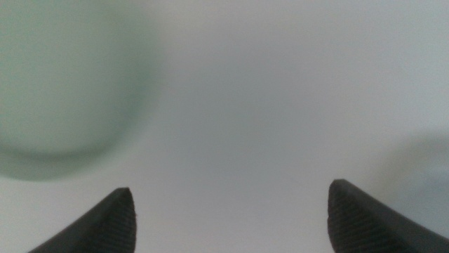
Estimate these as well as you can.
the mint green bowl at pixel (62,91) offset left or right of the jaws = Left 5.4 inches.
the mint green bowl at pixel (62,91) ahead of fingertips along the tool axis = 6.1 inches.
